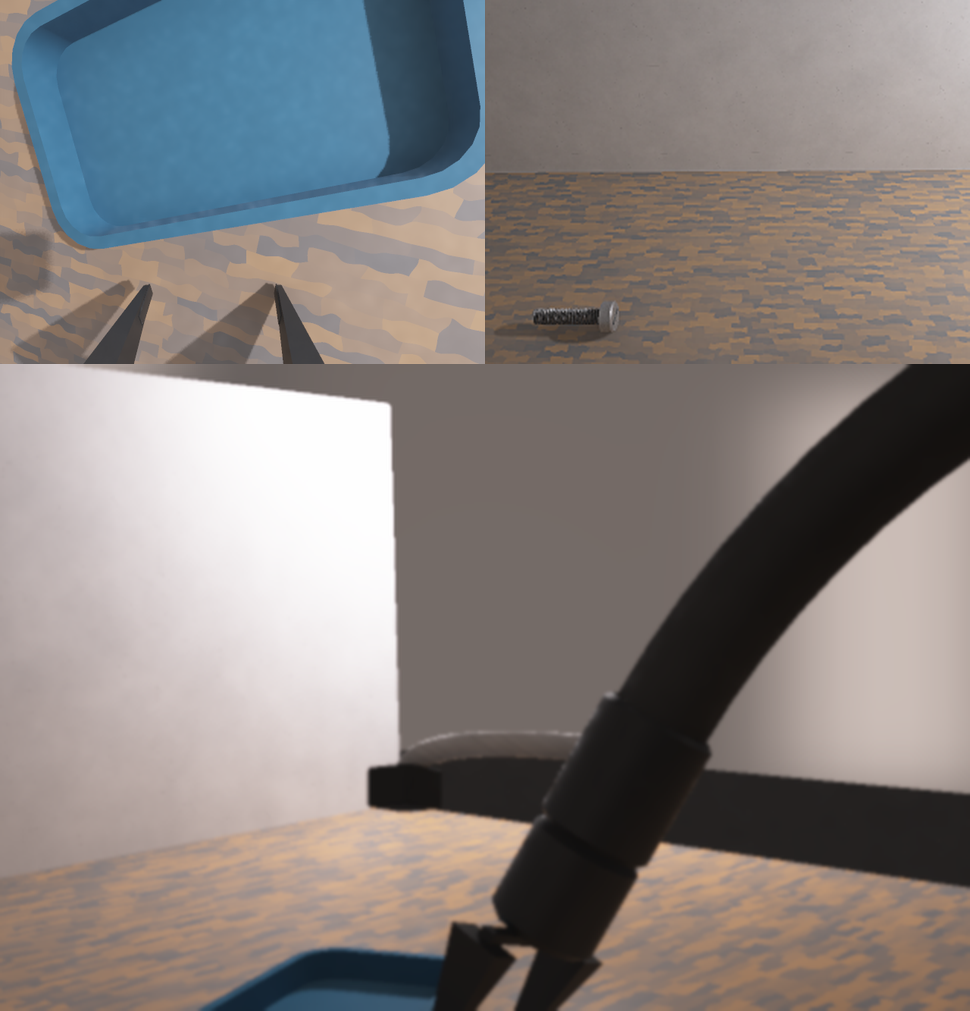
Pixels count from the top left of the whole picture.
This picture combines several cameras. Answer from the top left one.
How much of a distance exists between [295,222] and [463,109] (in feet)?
0.261

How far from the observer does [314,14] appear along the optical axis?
10.6cm

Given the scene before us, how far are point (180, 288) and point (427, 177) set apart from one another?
136mm

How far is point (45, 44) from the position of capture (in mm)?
131

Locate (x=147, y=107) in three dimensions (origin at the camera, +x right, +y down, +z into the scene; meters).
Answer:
(-0.051, -0.041, 0.132)

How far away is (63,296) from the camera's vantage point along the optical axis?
0.560 ft

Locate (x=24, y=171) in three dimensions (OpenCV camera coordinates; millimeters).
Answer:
(-148, -7, 164)

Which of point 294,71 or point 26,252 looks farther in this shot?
point 26,252

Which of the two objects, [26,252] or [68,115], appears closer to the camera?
[68,115]

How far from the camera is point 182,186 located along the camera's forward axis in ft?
0.435

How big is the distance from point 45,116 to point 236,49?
111 mm

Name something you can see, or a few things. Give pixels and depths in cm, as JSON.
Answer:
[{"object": "tray", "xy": [246, 109], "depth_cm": 11.8}]

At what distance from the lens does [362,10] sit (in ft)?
0.331

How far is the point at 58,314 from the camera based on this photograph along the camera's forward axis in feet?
0.571

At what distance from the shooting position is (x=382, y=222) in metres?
0.112

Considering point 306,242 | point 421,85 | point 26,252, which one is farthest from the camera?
point 26,252

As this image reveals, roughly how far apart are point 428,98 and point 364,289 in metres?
0.091

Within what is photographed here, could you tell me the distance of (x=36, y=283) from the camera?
0.176m
